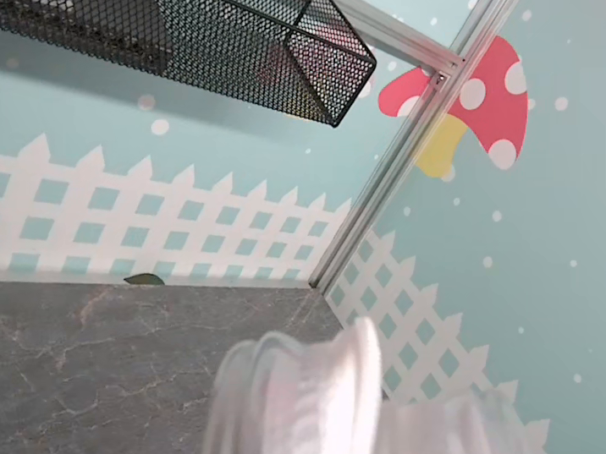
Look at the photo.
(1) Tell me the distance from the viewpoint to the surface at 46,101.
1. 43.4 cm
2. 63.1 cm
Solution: 2
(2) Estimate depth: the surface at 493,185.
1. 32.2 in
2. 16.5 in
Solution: 1
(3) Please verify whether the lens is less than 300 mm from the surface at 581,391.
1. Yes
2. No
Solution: 2
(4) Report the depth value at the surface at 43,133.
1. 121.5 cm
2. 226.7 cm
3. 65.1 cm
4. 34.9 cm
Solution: 3
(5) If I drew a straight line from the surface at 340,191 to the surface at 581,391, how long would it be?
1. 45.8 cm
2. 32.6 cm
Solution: 1
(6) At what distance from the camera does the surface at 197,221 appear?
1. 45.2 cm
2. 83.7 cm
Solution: 2
